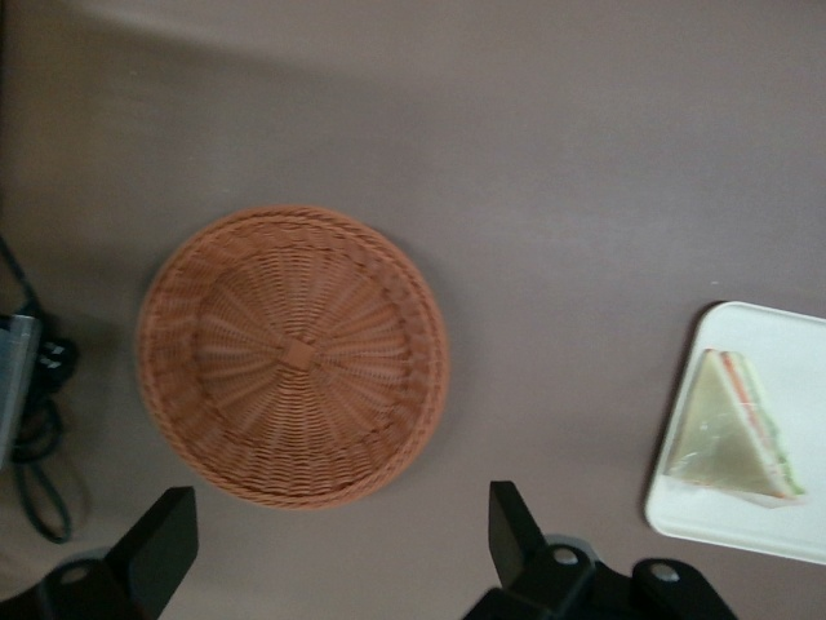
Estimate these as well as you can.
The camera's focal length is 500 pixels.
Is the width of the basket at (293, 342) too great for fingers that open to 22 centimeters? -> yes
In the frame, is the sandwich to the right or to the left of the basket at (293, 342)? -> right
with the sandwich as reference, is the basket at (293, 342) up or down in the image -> up
